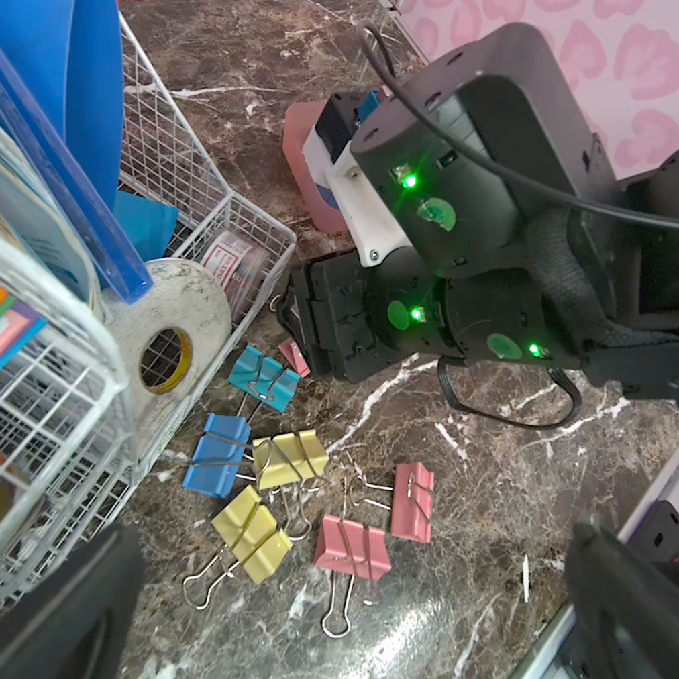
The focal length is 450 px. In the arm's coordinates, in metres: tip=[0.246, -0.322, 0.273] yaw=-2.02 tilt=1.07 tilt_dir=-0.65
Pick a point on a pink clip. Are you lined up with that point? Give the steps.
Pink clip: at (351, 543)
Where the gripper would land if lowered vertically: (216, 581)
Gap right in the picture ≈ 0.090 m
Gap up in the picture ≈ 0.022 m
Picture right, in the arm's axes = (cos(yaw), sin(yaw)) = (cos(-2.02), sin(-2.02)) = (-0.434, -0.901)
Picture up, in the arm's axes = (-sin(yaw), cos(yaw)) = (0.901, -0.434)
Move = gap right · picture right + gap up · picture up = 0.090 · (-0.434, -0.901) + 0.022 · (0.901, -0.434) = (-0.019, -0.091) m
Goal = tip + move = (0.246, -0.322) + (-0.019, -0.091) = (0.227, -0.413) m
Length of the move = √((-0.019)² + (-0.091)²) = 0.093 m
Lined up (within 0.02 m)? 0.093 ≥ 0.02, so no
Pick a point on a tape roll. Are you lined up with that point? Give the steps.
Tape roll: at (195, 331)
Where the gripper would land if lowered vertically: (216, 581)
Gap right in the picture ≈ -0.043 m
Gap up in the picture ≈ 0.133 m
Picture right, in the arm's axes = (cos(yaw), sin(yaw)) = (cos(-2.02), sin(-2.02)) = (-0.434, -0.901)
Picture up, in the arm's axes = (-sin(yaw), cos(yaw)) = (0.901, -0.434)
Move = gap right · picture right + gap up · picture up = -0.043 · (-0.434, -0.901) + 0.133 · (0.901, -0.434) = (0.138, -0.019) m
Goal = tip + move = (0.246, -0.322) + (0.138, -0.019) = (0.384, -0.341) m
Length of the move = √(0.138² + (-0.019)²) = 0.139 m
Lined up (within 0.02 m)? 0.139 ≥ 0.02, so no
